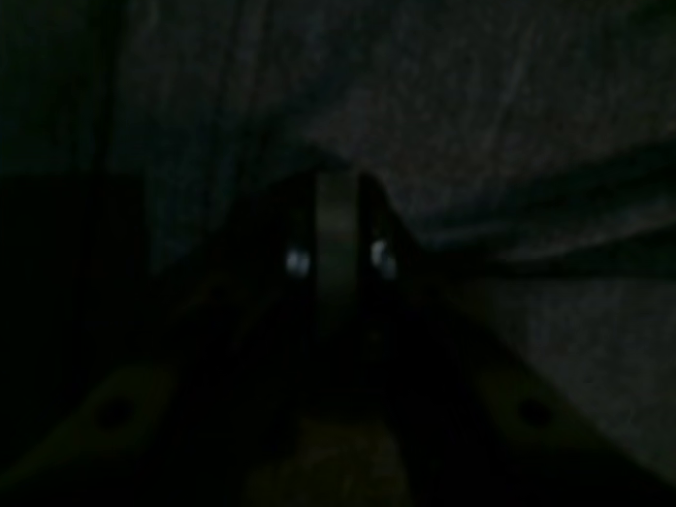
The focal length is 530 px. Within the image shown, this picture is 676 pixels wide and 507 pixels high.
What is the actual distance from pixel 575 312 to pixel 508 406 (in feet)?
0.197

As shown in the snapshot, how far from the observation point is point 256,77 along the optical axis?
0.108m

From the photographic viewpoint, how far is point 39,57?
0.330ft

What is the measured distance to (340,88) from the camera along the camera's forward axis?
0.366 ft

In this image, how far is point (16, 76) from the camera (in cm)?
10.1

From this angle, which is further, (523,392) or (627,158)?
(627,158)

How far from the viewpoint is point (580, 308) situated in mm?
117

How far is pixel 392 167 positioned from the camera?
0.117 m

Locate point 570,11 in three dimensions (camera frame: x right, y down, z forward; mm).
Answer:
(50, -53, 113)

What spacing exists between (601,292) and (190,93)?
98 mm

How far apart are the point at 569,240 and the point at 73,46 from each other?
0.109 meters

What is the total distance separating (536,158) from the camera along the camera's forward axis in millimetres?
118

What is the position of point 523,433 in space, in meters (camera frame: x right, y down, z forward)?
(0.022, 0.021, 0.062)

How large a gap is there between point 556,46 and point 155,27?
8.5cm

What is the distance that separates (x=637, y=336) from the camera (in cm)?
11.9

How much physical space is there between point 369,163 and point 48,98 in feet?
0.219

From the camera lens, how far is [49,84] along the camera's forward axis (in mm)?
103

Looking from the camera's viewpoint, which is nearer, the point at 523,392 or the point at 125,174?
the point at 523,392

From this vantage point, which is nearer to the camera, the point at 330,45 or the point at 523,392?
the point at 523,392

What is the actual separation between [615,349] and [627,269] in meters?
0.018

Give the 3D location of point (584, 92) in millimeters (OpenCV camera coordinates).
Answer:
(55, -36, 117)
